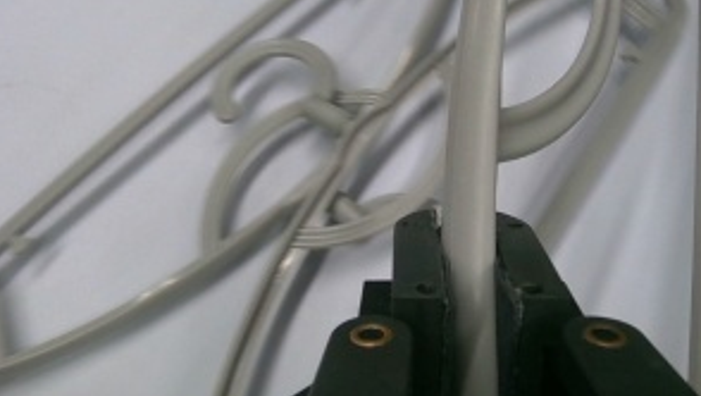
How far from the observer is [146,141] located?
0.296 metres

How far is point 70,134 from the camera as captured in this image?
0.308 metres

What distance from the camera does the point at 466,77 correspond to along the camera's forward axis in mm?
96

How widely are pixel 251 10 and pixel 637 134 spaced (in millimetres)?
235

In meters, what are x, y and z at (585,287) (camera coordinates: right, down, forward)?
(0.102, 0.039, 0.213)

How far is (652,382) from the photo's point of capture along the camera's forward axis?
5.8 centimetres

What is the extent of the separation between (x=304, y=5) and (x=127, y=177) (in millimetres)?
145

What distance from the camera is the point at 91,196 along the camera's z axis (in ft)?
0.935

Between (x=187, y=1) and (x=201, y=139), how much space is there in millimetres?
111

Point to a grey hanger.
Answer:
(473,153)

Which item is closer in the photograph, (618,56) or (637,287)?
(637,287)

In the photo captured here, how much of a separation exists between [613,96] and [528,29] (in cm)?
6.4

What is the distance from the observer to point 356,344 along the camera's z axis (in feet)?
0.233

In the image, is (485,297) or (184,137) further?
(184,137)

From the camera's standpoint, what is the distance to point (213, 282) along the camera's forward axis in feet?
0.811

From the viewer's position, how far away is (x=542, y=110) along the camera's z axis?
4.89 inches

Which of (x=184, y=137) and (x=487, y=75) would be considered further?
(x=184, y=137)

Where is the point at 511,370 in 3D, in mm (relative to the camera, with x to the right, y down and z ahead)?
(25, 27, 78)
